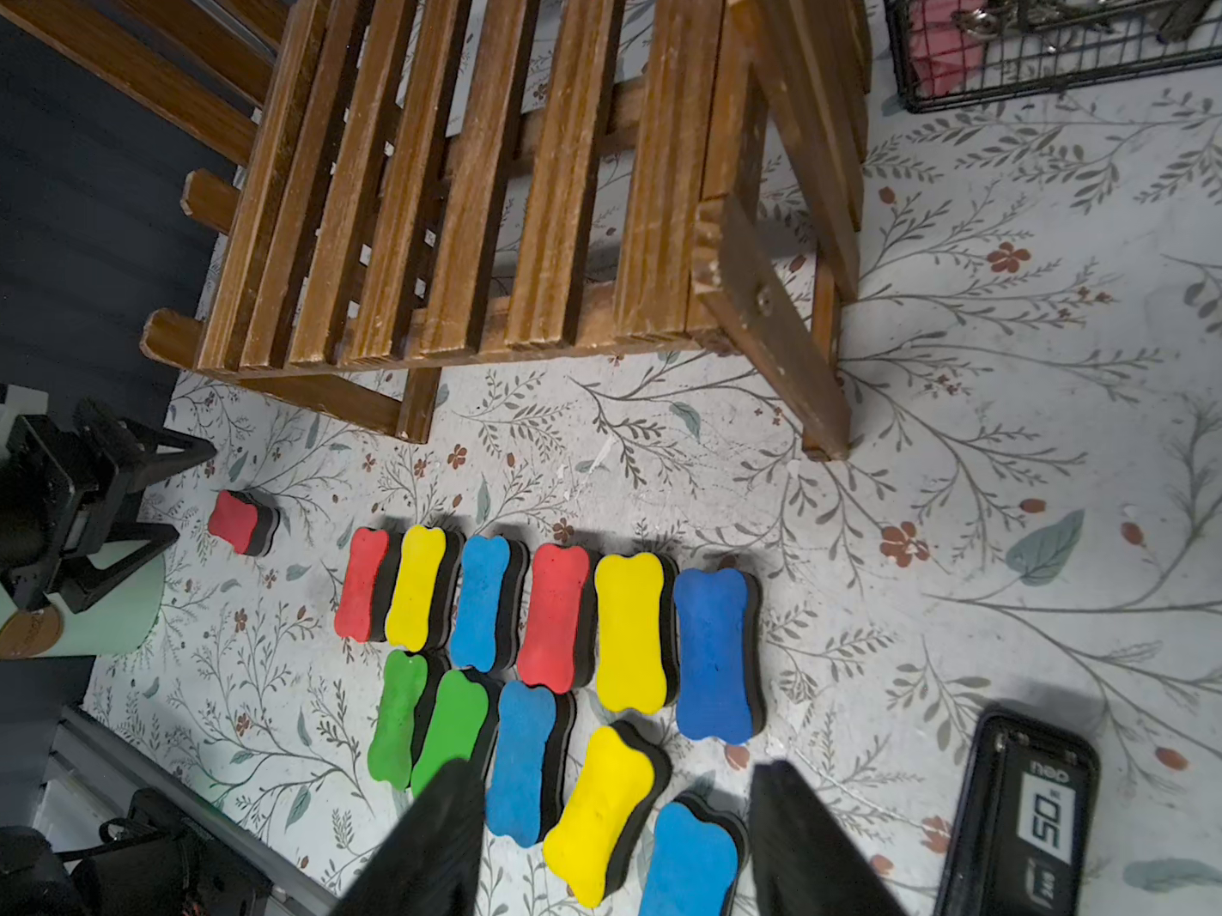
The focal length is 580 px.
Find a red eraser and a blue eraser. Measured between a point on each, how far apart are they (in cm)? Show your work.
Red eraser: pixel (557, 658), depth ~ 30.7 cm
Blue eraser: pixel (718, 708), depth ~ 25.8 cm
Gap across the image ~ 7.7 cm
Depth gap = 30.7 - 25.8 = 4.9 cm
Total distance = sqrt(gap across the image**2 + depth gap**2) = sqrt(7.7**2 + 4.9**2) = 9.1 cm
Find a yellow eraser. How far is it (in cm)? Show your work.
Location: (632, 579)
Edges: (598, 634), (668, 633)
Span in pixels = sqrt((668 - 598)**2 + (634 - 633)**2) = 70 px
Physical span ~ 3.7 cm
Distance = focal length * physical span / span in pixels = 580 * 3.7 / 70 = 30.7 cm
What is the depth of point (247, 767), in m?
0.443
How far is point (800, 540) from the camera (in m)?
0.276
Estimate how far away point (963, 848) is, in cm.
21.3
